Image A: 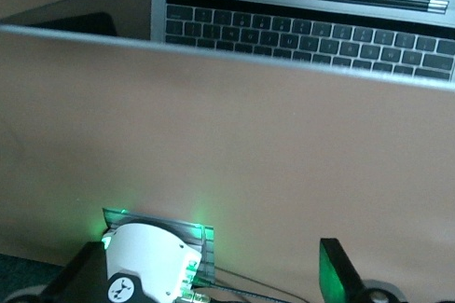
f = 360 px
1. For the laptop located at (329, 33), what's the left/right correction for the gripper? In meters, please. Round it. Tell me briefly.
Maybe 0.08 m right.
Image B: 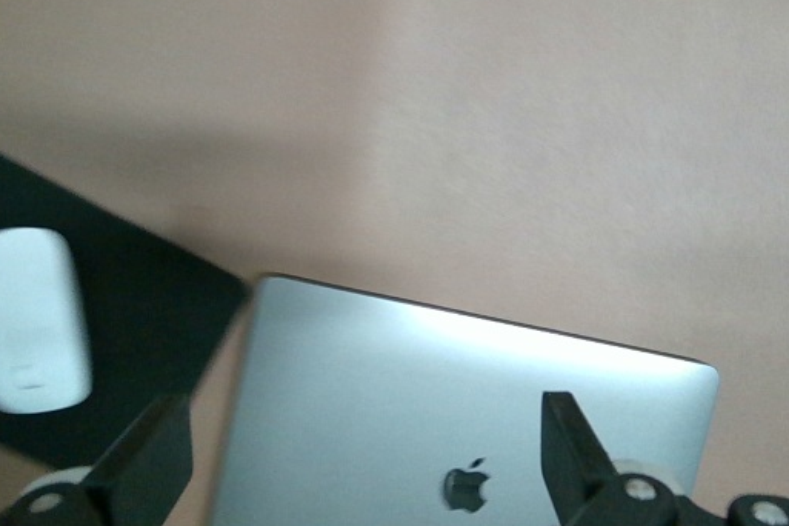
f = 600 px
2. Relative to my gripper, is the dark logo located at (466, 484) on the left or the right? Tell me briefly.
The dark logo located at (466, 484)? right.
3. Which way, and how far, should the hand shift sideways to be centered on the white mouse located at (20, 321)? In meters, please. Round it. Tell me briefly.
Close to 0.21 m left.
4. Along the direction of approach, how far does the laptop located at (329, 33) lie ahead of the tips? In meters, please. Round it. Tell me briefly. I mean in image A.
0.10 m more.
